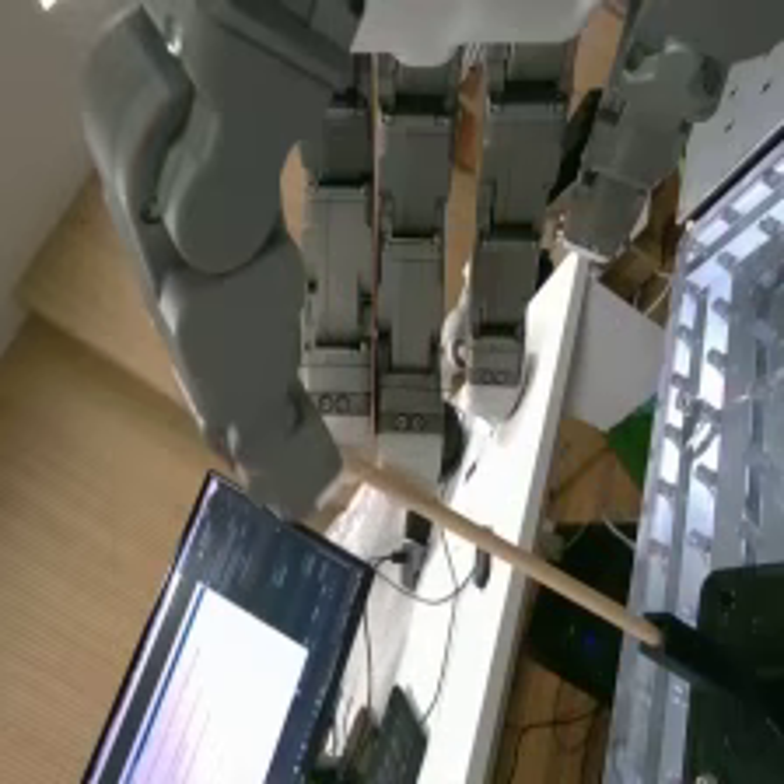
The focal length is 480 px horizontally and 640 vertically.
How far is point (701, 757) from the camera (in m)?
0.165
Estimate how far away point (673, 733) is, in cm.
19.3
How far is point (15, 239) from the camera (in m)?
2.237
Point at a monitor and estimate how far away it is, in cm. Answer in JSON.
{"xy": [229, 649], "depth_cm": 79.1}
